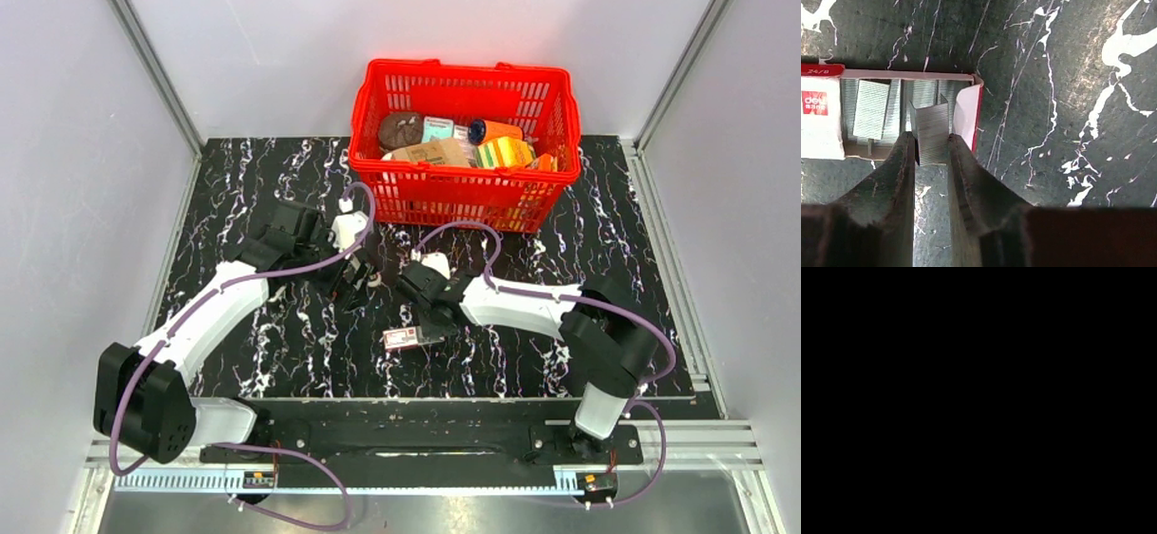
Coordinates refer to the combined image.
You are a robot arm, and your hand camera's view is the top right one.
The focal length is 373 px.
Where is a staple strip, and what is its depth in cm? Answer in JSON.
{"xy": [935, 120], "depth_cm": 14.1}
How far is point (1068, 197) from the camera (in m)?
0.181
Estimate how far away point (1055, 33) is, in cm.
14.4
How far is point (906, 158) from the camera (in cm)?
11.4
